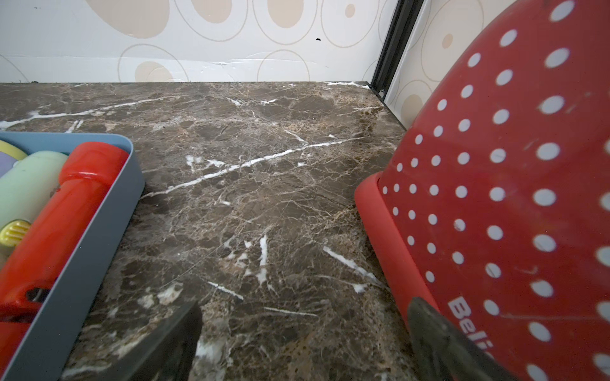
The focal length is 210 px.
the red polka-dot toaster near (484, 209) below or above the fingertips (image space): above
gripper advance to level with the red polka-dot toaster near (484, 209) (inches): 1
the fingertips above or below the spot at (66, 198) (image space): below
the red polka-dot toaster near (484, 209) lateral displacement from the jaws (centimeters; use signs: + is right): 9
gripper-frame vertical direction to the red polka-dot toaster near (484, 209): up
